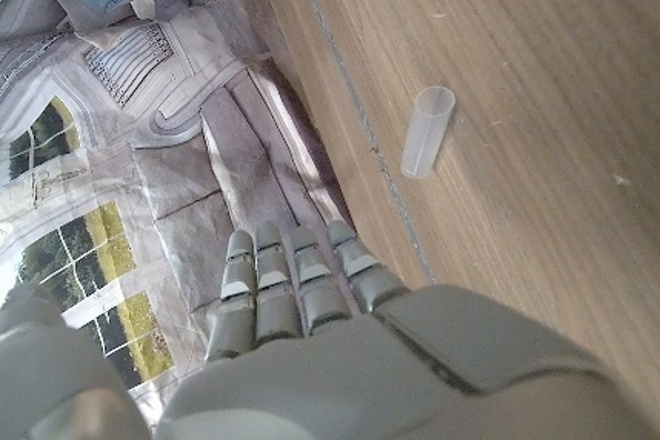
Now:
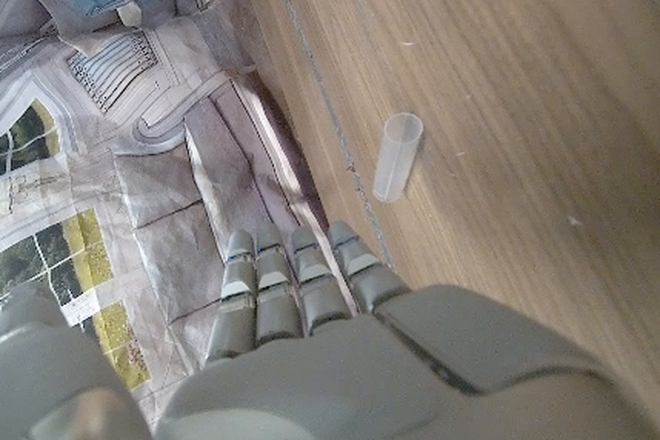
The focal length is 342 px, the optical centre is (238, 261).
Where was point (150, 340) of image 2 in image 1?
[173, 328]
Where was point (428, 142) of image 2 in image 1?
[460, 114]
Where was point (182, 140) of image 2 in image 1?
[199, 131]
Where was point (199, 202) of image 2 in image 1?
[217, 191]
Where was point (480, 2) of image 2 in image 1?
out of view
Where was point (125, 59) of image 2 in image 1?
[141, 52]
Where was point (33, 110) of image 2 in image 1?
[52, 107]
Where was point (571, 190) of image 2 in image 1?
[617, 148]
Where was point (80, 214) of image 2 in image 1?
[102, 207]
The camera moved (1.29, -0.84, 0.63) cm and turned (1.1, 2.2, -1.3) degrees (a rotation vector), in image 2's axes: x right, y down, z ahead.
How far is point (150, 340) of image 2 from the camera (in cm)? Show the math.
In image 1: (173, 328)
Lens distortion: small
Without the rotation = (173, 328) rotated by (-1.1, -2.2, 1.3) degrees = (157, 334)
Shift in x = 157 − 150 = 7 px, too small to triangulate
Estimated depth ≈ 64.3 cm
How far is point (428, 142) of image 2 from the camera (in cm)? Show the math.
In image 1: (460, 114)
Lens distortion: small, but non-square pixels can throw off triangulation
Estimated depth ≈ 20.4 cm
